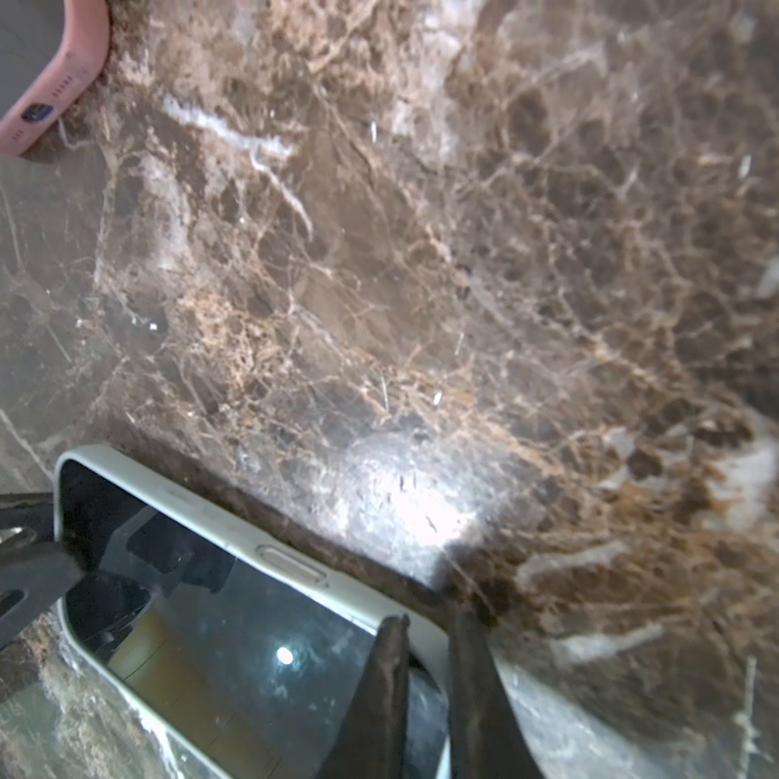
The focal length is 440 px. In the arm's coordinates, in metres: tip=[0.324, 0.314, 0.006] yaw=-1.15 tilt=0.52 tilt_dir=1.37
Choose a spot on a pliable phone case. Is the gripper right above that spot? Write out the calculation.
Pliable phone case: pixel (73, 69)
Spot straight below the gripper: (436, 617)
Error right in the picture ~ -0.112 m
Error up in the picture ~ 0.128 m
Picture right, in the arm's axes = (cos(yaw), sin(yaw)) = (cos(-1.15), sin(-1.15)) = (0.408, -0.913)
Picture up, in the arm's axes = (-sin(yaw), cos(yaw)) = (0.913, 0.408)
Move = error right * picture right + error up * picture up = -0.112 * (0.408, -0.913) + 0.128 * (0.913, 0.408) = (0.071, 0.154) m
Target = tip + move = (0.324, 0.314) + (0.071, 0.154) = (0.395, 0.468) m
Distance to move = sqrt(0.071**2 + 0.154**2) = 0.170 m
Lined up (within 0.02 m)? 0.170 >= 0.02, so no
